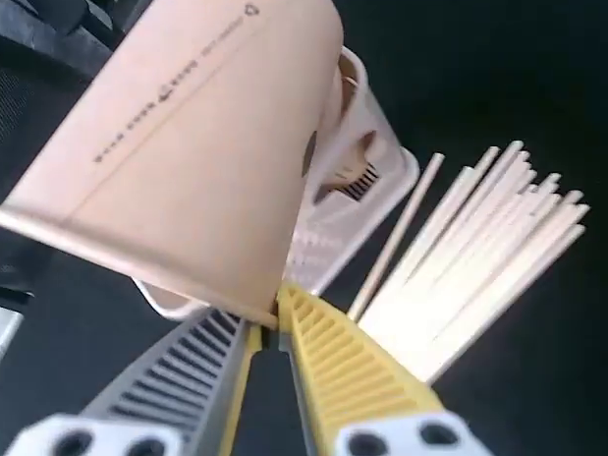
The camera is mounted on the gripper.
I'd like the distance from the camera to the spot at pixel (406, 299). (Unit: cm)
Close to 32.1 cm.
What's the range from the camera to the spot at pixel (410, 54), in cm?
That's 34.7 cm.
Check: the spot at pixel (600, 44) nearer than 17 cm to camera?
No
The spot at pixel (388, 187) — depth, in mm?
Estimated at 311 mm.
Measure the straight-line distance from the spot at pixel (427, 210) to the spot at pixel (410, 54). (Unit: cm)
Looks like 12.4 cm.
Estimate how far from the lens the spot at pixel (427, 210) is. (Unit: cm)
Its depth is about 32.6 cm.
